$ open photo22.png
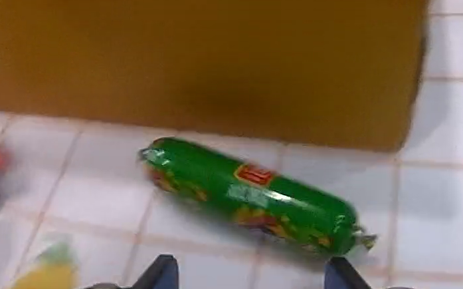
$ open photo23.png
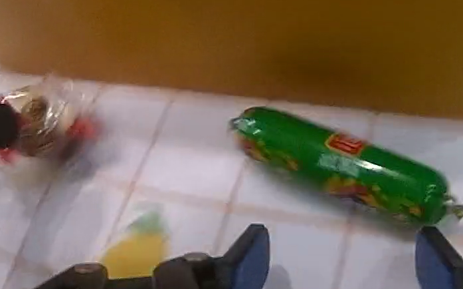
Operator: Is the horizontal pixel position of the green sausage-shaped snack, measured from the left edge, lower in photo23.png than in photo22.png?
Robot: no
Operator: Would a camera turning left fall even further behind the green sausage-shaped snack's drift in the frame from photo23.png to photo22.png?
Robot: no
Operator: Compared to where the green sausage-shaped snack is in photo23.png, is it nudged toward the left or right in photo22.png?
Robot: left
